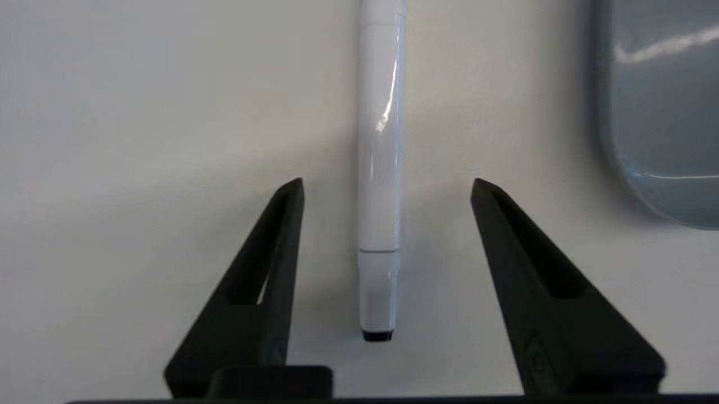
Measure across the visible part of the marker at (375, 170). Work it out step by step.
Real span ~ 1.7 cm
Opposite edges: (358, 170), (401, 171)
Apparent span = sqrt((401 - 358)**2 + (171 - 170)**2) = 43 px
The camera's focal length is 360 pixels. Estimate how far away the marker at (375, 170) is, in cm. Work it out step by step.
Distance = focal length * real span / apparent span = 360 * 1.7 / 43 = 14.2 cm
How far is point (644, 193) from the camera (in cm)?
15.1
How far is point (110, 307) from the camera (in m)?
0.153
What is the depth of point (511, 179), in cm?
16.0
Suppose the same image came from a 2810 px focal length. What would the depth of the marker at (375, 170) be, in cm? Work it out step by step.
Distance = focal length * real span / apparent span = 2810 * 1.7 / 43 = 111.1 cm
